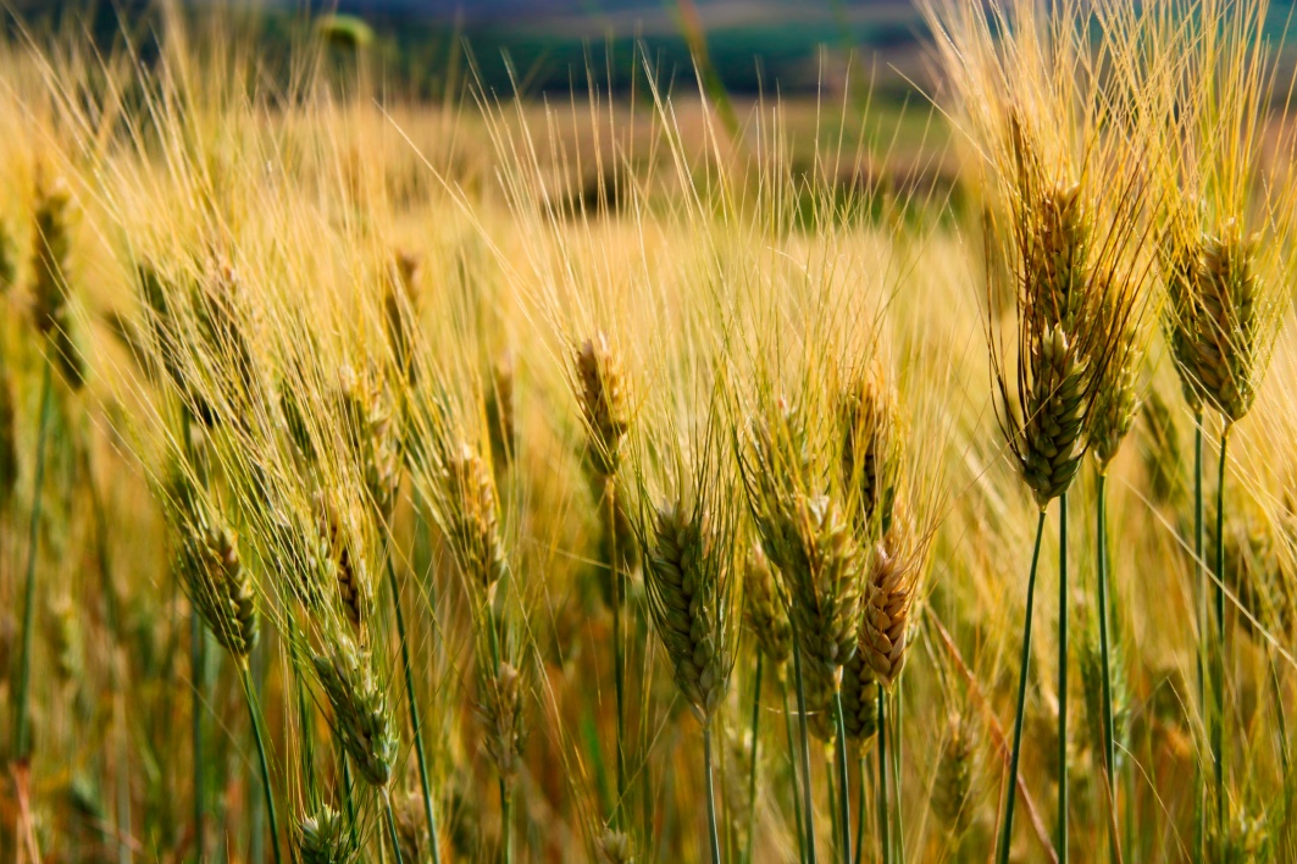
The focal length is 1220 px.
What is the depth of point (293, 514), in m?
0.34
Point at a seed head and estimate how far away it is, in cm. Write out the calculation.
Pixel: (693, 599)
Edge pixels: (682, 500), (705, 720)
Apparent size = √((705 − 682)² + (720 − 500)²) = 221 px
Real size ≈ 6.1 cm
Depth = focal length × real size / apparent size = 1220 × 6.1 / 221 = 33.7 cm
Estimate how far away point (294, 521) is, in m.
0.35
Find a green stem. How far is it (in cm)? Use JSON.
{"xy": [1201, 651], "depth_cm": 38.3}
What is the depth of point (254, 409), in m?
0.35
